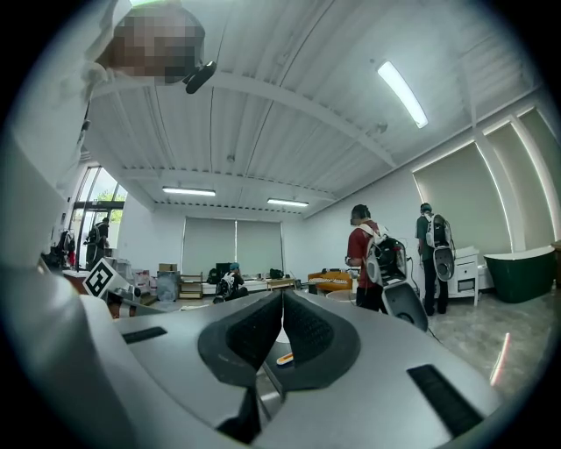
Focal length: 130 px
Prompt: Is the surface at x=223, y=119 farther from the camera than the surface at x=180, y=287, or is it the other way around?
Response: The surface at x=180, y=287 is further away.

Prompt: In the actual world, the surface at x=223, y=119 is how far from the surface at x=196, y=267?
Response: Straight line: 4.25 m.

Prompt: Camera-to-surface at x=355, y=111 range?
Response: I'd estimate 1.40 m.

